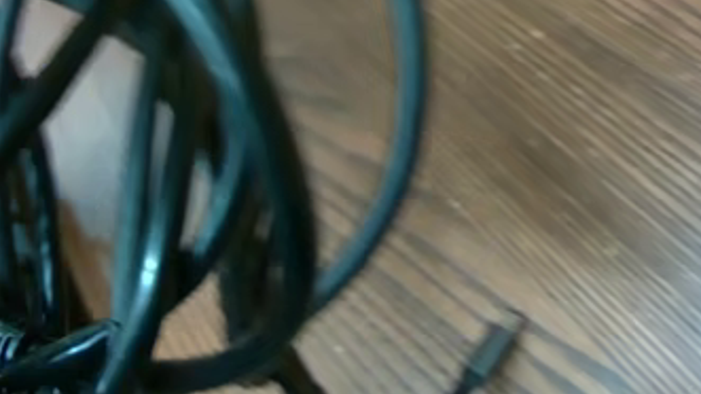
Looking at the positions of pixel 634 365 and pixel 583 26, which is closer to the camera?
pixel 634 365

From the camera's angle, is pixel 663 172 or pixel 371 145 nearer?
pixel 663 172

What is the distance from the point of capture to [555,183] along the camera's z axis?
268mm

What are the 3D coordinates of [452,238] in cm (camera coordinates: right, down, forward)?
(4.3, 1.7, 28.9)

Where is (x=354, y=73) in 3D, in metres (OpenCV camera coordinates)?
(0.002, -0.063, 0.344)

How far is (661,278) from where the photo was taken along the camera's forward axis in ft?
0.78

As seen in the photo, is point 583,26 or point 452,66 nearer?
point 583,26

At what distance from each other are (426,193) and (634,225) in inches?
3.51

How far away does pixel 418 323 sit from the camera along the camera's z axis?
28.9 cm

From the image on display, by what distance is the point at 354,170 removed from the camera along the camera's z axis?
1.080 feet

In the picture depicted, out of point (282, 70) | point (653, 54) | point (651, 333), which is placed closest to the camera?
point (651, 333)

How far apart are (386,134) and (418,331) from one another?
9.3cm

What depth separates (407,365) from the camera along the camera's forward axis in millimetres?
287

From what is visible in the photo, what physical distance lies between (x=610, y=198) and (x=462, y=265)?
6.5 centimetres

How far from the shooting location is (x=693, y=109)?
0.801 ft

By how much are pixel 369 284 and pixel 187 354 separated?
0.383 ft

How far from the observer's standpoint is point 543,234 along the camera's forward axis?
0.27m

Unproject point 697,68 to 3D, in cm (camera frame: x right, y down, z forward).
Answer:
(12.7, -4.7, 24.6)

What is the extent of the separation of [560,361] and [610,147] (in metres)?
0.08

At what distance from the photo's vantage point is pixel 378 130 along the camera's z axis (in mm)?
327

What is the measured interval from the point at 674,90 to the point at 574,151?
42 millimetres

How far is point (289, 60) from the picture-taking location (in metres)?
0.38

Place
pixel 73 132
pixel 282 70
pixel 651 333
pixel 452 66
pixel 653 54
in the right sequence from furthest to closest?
pixel 73 132 → pixel 282 70 → pixel 452 66 → pixel 653 54 → pixel 651 333
